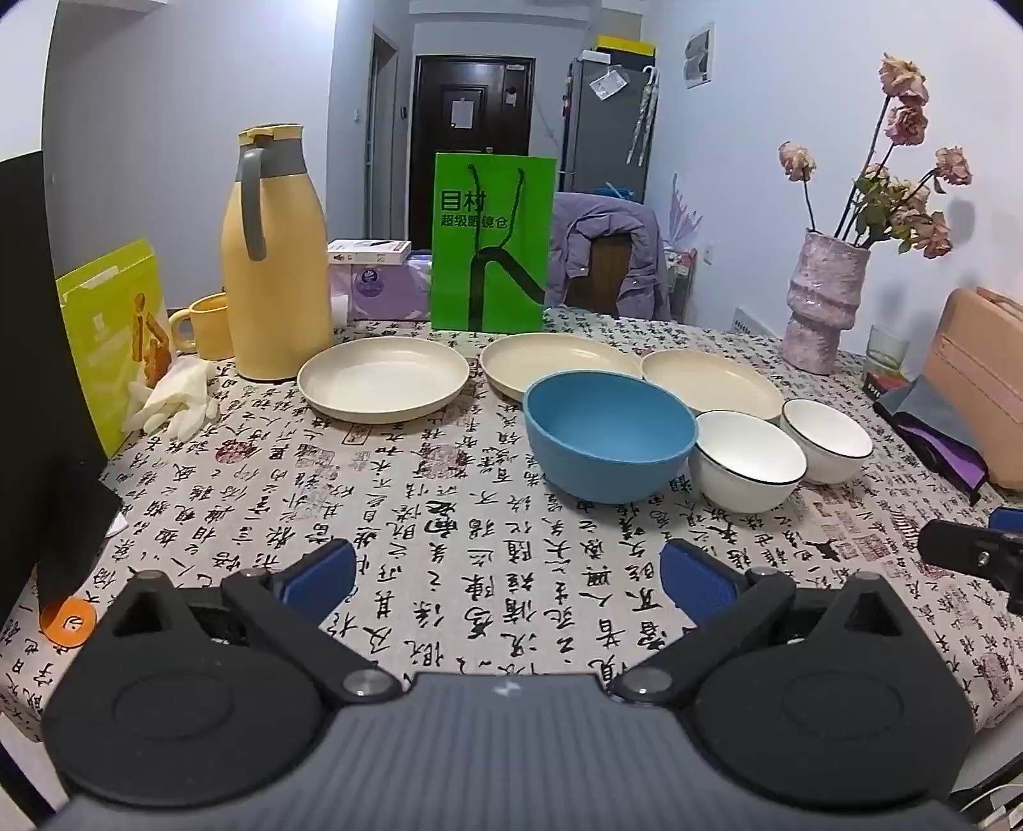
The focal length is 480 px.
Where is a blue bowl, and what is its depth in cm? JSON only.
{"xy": [608, 436], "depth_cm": 44.5}
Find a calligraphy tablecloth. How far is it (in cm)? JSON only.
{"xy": [448, 511], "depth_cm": 37.4}
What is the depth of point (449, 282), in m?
0.680
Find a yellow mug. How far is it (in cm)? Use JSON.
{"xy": [207, 325], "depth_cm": 55.9}
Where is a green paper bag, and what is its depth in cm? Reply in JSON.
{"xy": [490, 242], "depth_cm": 65.0}
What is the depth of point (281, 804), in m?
0.032
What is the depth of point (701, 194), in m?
1.971
